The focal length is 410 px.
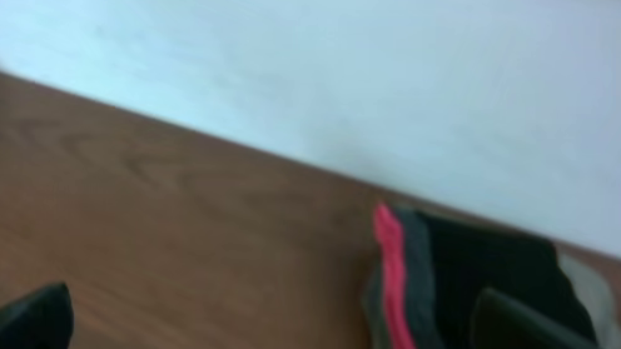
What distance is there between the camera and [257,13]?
20.34 inches

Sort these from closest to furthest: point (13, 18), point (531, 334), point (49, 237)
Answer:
point (531, 334) < point (49, 237) < point (13, 18)

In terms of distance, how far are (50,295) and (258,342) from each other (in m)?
0.430

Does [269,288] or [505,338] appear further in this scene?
[269,288]

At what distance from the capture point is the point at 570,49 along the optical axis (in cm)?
46.9

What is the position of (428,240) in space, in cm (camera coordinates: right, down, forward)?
(13.5, 7.7, 48.7)

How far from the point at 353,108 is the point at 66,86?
1.680ft

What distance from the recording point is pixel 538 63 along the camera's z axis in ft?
1.594

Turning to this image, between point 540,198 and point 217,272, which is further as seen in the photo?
point 540,198

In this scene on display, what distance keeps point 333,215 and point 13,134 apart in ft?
1.737

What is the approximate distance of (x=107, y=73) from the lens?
2.113 ft

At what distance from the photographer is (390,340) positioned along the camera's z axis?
474 millimetres

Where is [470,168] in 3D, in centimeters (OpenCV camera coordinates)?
(23.0, -0.9, 61.4)

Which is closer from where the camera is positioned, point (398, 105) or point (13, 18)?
point (398, 105)

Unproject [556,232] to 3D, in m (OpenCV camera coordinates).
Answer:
(0.377, 0.089, 0.664)

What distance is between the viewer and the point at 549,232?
667 mm

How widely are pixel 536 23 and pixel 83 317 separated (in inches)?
23.89

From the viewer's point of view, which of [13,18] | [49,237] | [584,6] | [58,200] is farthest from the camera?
[13,18]

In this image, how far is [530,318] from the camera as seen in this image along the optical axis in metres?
0.081

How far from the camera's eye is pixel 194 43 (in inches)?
22.33

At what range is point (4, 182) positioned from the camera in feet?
1.801

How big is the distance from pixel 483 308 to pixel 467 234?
1.484 feet

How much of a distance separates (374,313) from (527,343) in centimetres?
46.5
